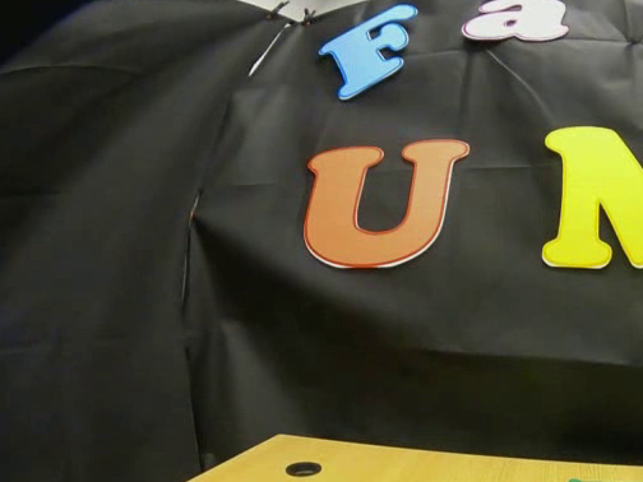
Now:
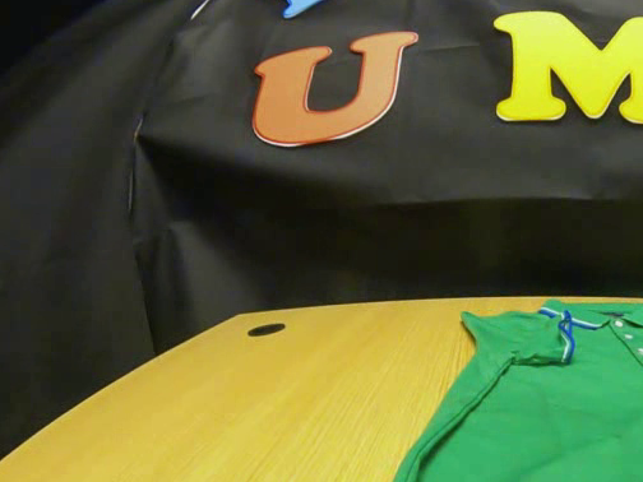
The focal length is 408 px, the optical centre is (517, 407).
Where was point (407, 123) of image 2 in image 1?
[453, 257]
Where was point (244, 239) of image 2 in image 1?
[289, 352]
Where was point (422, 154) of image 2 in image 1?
[468, 300]
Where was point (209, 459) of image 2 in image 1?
out of view
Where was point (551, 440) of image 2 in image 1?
out of view
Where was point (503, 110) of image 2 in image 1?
[548, 253]
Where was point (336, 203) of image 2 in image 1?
[380, 338]
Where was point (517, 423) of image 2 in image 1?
out of view
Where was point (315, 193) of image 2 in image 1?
[361, 323]
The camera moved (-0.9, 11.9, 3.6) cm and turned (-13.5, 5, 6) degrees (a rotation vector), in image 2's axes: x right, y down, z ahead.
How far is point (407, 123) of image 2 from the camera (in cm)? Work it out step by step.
In image 1: (453, 257)
Lens distortion: too large to triangulate
Depth by eye ≈ 44.4 cm
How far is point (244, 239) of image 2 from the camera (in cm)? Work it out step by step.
In image 1: (289, 352)
Lens distortion: too large to triangulate
Depth by eye ≈ 52.6 cm
